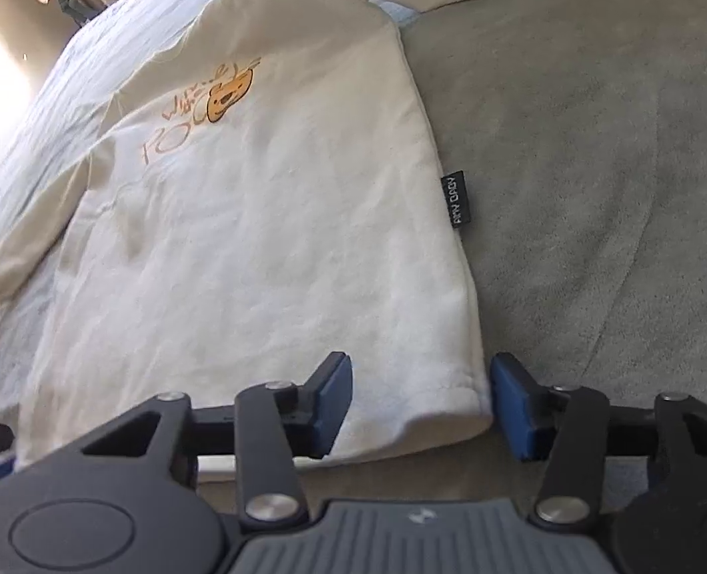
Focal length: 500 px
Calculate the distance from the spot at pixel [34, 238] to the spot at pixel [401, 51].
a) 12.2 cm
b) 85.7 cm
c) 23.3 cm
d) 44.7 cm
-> d) 44.7 cm
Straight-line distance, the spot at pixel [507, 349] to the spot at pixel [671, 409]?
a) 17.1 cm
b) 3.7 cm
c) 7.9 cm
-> c) 7.9 cm
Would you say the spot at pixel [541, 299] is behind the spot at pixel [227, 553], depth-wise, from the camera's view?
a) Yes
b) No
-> a) Yes
